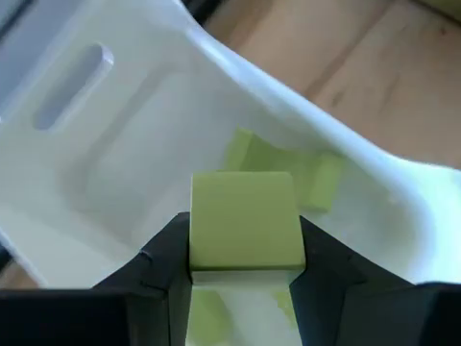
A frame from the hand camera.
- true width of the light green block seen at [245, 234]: 30 millimeters
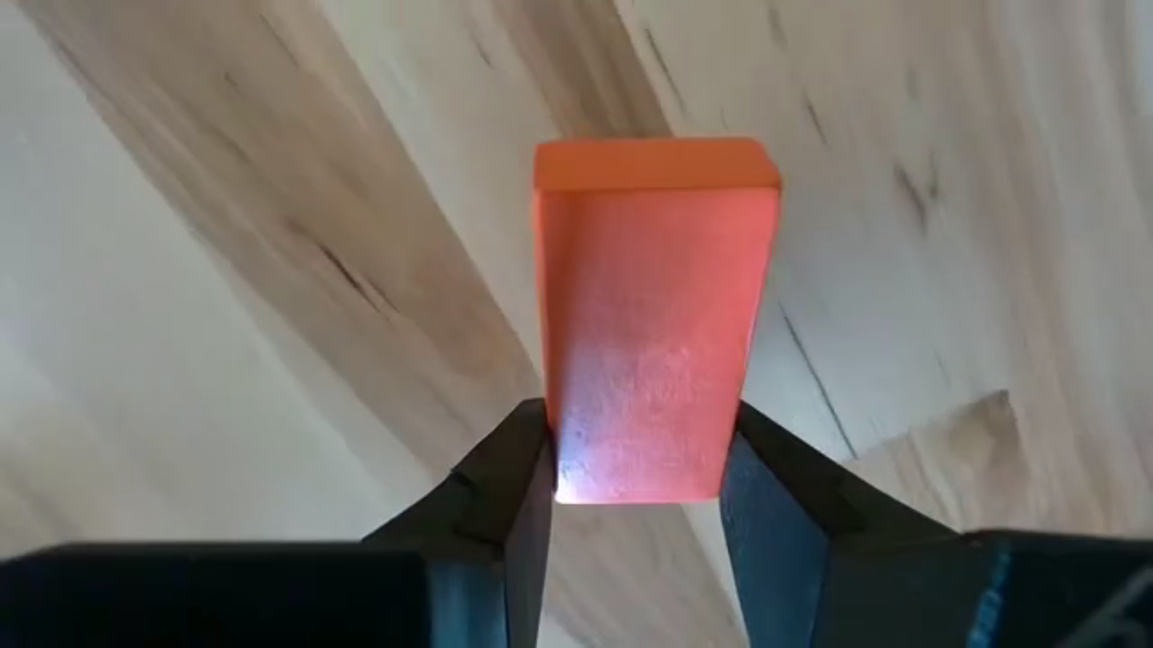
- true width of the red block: 29 millimeters
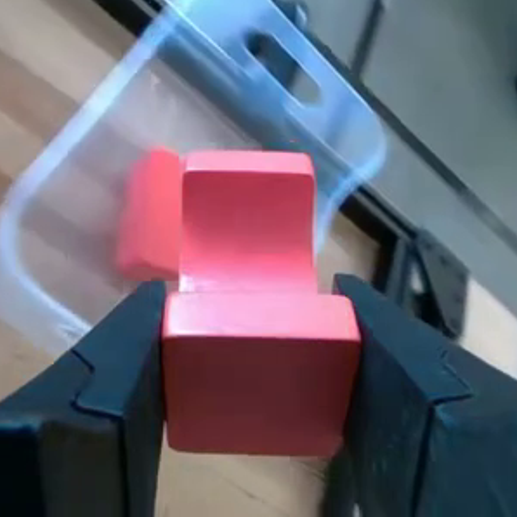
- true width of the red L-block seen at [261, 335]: 29 millimeters
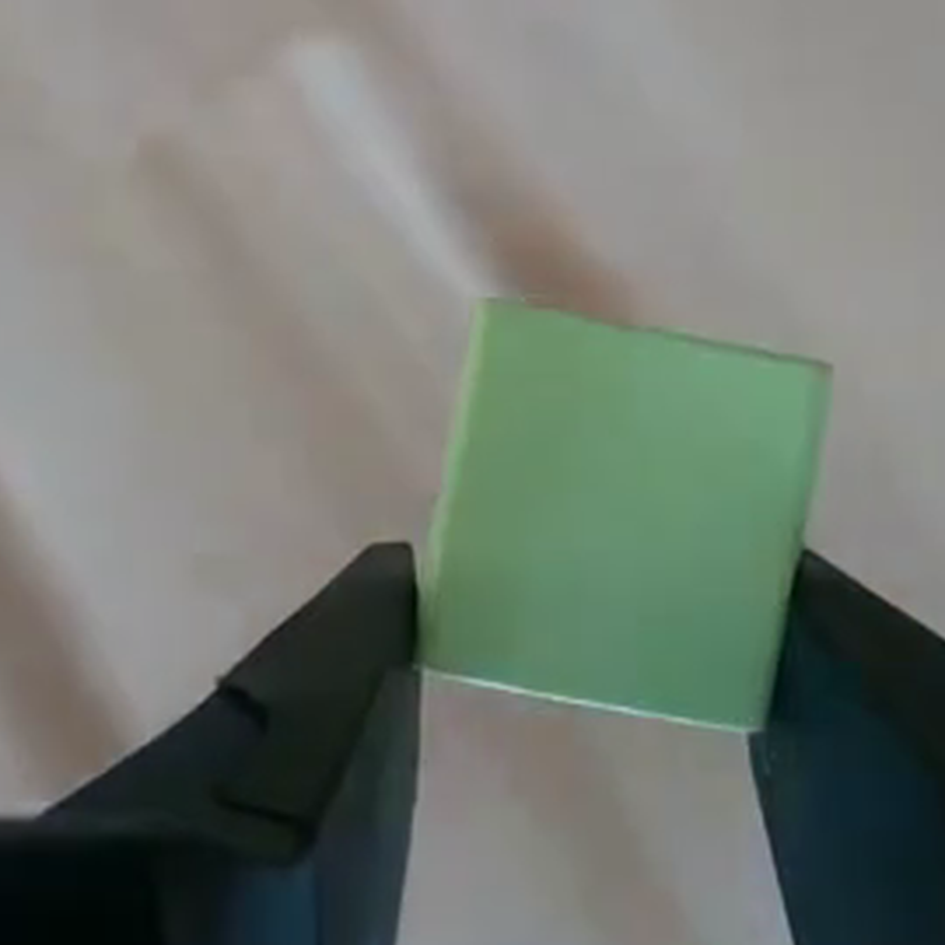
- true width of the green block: 29 millimeters
